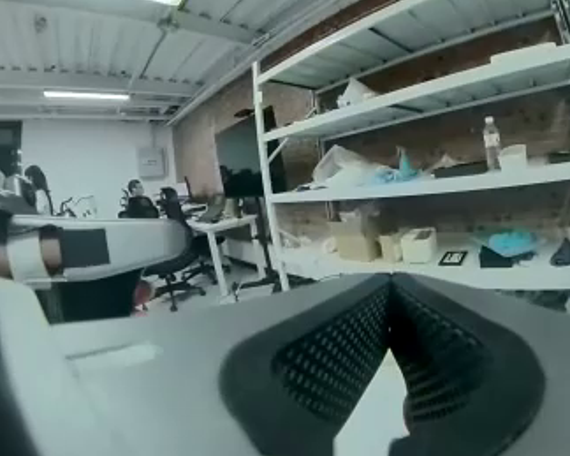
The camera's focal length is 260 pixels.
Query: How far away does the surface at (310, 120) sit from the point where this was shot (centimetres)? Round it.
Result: 137 centimetres or so.
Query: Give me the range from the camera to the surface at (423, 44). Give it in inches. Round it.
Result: About 45 inches from the camera.
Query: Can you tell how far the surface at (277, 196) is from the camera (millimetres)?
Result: It's 1767 millimetres away.
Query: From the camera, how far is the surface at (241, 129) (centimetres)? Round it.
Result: Its depth is about 234 centimetres.
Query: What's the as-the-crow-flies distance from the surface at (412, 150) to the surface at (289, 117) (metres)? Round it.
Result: Looks like 1.32 metres.
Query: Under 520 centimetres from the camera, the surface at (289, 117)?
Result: Yes
